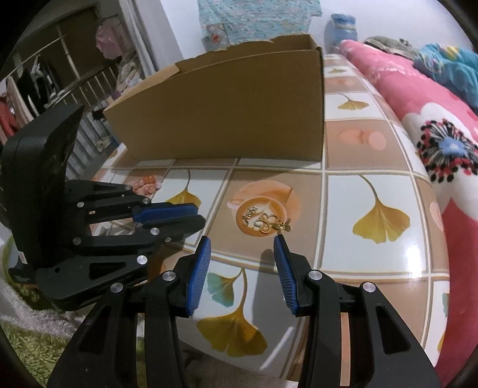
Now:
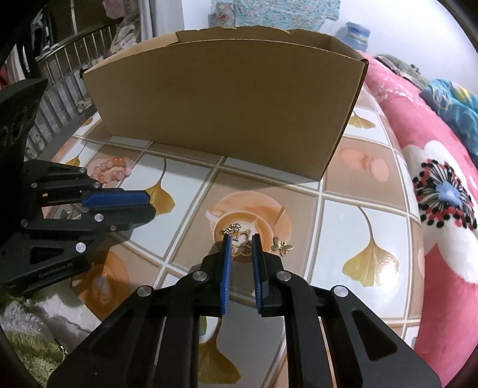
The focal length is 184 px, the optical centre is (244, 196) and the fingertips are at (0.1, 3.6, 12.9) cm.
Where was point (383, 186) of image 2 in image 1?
[382, 153]
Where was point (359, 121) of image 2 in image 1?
[353, 104]
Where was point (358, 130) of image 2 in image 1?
[353, 112]
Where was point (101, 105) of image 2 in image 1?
[125, 137]
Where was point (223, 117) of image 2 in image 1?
[227, 125]
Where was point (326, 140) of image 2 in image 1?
[313, 123]
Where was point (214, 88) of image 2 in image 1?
[215, 103]
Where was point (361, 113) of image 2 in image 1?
[355, 96]
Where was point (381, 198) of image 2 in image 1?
[381, 163]
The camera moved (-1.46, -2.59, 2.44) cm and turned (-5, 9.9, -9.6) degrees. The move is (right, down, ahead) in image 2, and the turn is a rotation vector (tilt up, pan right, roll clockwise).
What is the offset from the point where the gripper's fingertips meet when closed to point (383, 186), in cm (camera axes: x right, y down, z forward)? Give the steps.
In image 1: (382, 153)
Lens distortion: large, but it has little effect on this depth
With the camera's turn undone = (382, 153) rotated by (5, -9.9, 9.6) degrees = (345, 161)
Parallax in x = 345 - 383 = -38 px
Pixels from centre = 345 - 244 = 101 px
Depth = (focal length × move right - pixels from centre × move ahead) / parallax = (184 × (-1.46) - 101 × 2.44) / (-38) = (-268.64 - 246.44) / (-38) = -515.08 / (-38) = 13.6 cm
Right of the camera ≈ 13.0 cm
Down from the camera ≈ -0.9 cm
From the fingertips = (right, down, depth) - fingertips = (13.0, -0.9, 13.6) - (0.1, 3.6, 12.9) = (12.9, -4.5, 0.7) cm
Is that point where the fingertips would close? no
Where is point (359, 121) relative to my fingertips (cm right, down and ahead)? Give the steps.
In image 1: (353, 104)
Lens distortion: too large to triangulate
Estimated depth ≈ 20.9 cm
Right of the camera ≈ 16.5 cm
Down from the camera ≈ -10.8 cm
From the fingertips = (right, down, depth) - fingertips = (16.5, -10.8, 20.9) - (0.1, 3.6, 12.9) = (16.4, -14.4, 8.0) cm
Is that point where the fingertips would close? no
